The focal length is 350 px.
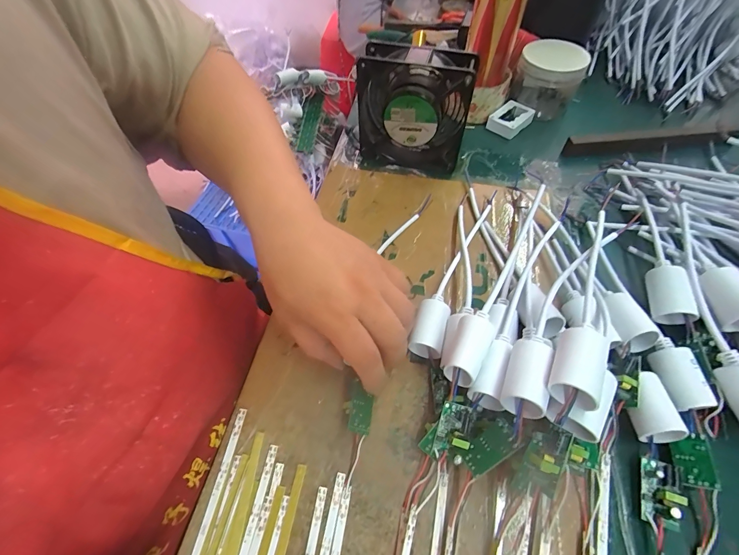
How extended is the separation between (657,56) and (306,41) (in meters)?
1.679

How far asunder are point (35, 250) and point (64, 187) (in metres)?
0.036

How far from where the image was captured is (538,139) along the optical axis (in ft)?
1.516

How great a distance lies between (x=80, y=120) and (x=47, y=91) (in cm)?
1.8

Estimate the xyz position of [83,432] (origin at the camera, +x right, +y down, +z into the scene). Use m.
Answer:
(-0.163, 0.088, 0.198)

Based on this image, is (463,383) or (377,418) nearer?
(463,383)

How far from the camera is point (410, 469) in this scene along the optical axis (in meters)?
0.250

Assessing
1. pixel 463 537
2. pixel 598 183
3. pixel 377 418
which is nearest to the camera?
pixel 463 537

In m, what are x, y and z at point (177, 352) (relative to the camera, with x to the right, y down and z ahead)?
(-0.133, 0.052, 0.240)

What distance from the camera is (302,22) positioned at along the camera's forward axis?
1666mm

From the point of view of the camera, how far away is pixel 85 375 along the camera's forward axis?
0.646 feet

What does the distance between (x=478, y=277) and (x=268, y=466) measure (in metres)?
0.243

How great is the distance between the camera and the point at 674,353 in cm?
26.2

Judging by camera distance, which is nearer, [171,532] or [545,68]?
[171,532]

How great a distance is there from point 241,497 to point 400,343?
0.153m

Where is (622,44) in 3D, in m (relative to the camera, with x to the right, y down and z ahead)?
(0.370, -0.341, 0.508)

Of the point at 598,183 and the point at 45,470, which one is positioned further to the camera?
the point at 598,183

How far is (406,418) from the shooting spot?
10.60 inches

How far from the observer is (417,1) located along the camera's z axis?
73.6 centimetres

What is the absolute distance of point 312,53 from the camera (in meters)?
1.783

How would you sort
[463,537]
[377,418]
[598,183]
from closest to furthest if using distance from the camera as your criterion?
[463,537], [377,418], [598,183]

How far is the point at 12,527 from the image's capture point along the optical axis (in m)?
0.180

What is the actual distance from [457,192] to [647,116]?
315mm
